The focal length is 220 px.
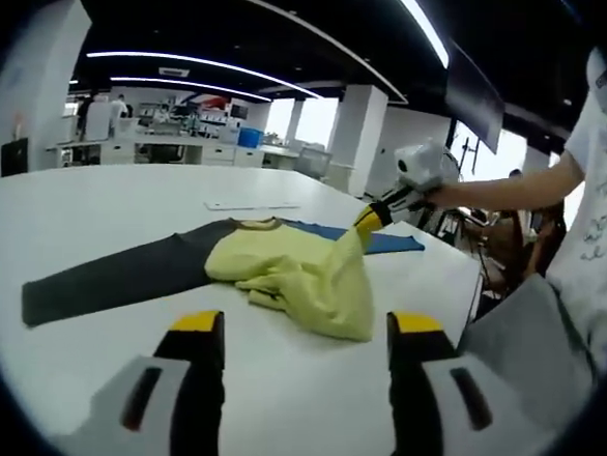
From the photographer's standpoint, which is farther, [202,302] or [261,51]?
[261,51]

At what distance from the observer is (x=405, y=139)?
4.57 meters

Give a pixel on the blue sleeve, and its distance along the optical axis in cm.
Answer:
(377, 240), 58.6 cm

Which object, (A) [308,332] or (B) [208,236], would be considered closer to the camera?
(A) [308,332]

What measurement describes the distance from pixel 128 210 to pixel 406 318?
0.57 m

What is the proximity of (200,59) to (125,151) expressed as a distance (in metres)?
3.38

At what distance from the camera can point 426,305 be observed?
34.4 cm

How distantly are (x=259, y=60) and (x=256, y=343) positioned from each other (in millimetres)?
5329

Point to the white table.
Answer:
(87, 207)

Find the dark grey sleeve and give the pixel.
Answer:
(108, 280)

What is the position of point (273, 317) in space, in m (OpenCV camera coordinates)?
(-0.037, 0.114, 0.260)

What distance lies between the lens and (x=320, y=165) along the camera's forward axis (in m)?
2.89

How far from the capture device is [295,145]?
3.86m

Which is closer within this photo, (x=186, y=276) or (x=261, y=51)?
(x=186, y=276)

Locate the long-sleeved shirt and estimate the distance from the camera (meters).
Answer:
(273, 269), 0.305 meters

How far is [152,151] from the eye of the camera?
245.6 centimetres

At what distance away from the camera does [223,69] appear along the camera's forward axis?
4.45 m

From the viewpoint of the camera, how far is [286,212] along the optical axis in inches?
24.86

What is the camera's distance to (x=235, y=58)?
3.66 meters

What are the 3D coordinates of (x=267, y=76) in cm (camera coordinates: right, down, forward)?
(-89.0, -376.3, 442.2)

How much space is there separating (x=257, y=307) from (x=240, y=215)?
0.32m
